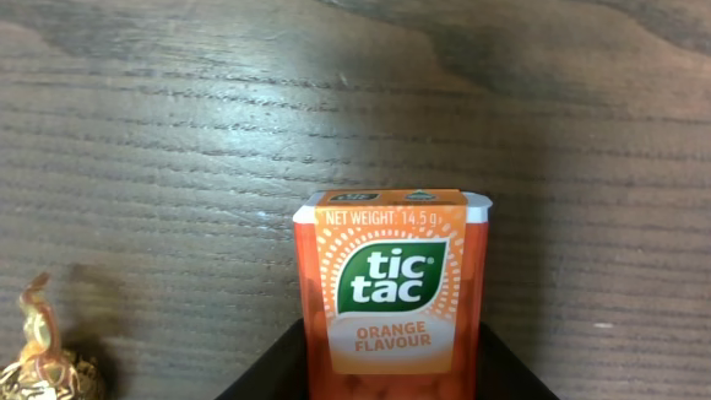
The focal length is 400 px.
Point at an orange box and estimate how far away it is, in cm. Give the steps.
Pixel: (390, 242)
Endpoints: (303, 304), (479, 304)
Apparent size = 479 - 303 = 176 px
Real size ≈ 3.3 cm
Distance = focal length · real size / apparent size = 400 · 3.3 / 176 = 7.5 cm
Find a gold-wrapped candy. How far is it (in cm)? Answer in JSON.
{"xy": [50, 383], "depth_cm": 8.5}
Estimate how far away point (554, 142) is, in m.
0.085
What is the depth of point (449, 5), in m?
0.078
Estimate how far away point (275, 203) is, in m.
0.085
